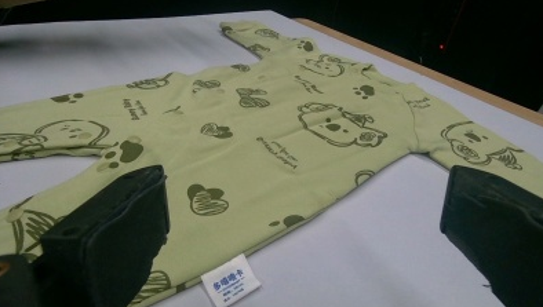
[request] the spot at pixel 269,241 vs the small white care label at 232,289, which is further away
[reply] the spot at pixel 269,241
[request] Please report the distance between the lens and the spot at pixel 163,39.
[reply] 46.5 centimeters
[request] how far away is the small white care label at 232,289 from the spot at pixel 273,112
[reply] 18.9 centimeters
[request] In the actual world, the spot at pixel 269,241 is how far from the spot at pixel 163,39?
[reply] 40.2 centimeters
[request] The spot at pixel 451,204 or the spot at pixel 273,112: which one is farther away from the camera?
[reply] the spot at pixel 273,112
[request] What depth would a depth sensor at the camera report for the spot at pixel 449,252?
[reply] 18.3 centimeters
